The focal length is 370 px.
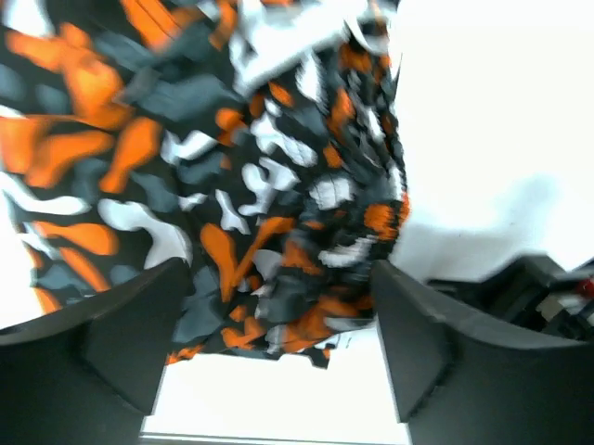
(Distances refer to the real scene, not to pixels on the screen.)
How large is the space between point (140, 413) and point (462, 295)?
0.146m

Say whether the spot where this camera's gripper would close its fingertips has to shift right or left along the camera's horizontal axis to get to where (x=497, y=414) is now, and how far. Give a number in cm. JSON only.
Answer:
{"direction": "right", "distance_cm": 3.9}

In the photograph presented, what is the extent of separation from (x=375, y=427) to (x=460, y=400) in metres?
0.316

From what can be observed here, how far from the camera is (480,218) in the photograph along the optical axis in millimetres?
259

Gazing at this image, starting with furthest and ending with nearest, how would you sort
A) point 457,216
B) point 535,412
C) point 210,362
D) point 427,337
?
1. point 210,362
2. point 457,216
3. point 427,337
4. point 535,412

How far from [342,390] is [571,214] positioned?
22.8cm

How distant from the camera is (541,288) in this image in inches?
5.90

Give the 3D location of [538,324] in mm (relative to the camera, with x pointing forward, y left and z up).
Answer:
(158, -107, -40)

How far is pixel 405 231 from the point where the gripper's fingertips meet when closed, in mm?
143

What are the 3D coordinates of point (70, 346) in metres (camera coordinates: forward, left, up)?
(0.071, 0.044, -0.022)

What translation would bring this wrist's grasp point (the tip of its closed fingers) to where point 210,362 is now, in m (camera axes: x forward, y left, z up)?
(0.161, 0.066, -0.095)

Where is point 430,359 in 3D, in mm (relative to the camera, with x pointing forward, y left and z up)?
(82, -31, -29)

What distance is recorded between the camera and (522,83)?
0.224 m

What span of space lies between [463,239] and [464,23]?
142 millimetres

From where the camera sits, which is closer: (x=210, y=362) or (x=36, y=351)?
(x=36, y=351)

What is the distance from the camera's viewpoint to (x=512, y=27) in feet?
0.696

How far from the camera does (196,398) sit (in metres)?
0.327

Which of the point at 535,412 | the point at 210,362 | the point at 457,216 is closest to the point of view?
the point at 535,412

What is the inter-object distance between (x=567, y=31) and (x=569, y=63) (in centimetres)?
1.8

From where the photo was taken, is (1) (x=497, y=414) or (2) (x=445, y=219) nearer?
(1) (x=497, y=414)

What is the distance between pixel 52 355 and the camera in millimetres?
66

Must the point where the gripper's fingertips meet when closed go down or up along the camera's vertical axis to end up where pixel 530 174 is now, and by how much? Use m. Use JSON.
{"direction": "up", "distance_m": 0.056}

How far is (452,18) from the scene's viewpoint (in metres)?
0.209

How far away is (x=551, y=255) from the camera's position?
0.271 metres

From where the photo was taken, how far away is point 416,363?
0.091 metres

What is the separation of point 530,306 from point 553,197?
0.454 ft

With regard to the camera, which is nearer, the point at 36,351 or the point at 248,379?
the point at 36,351
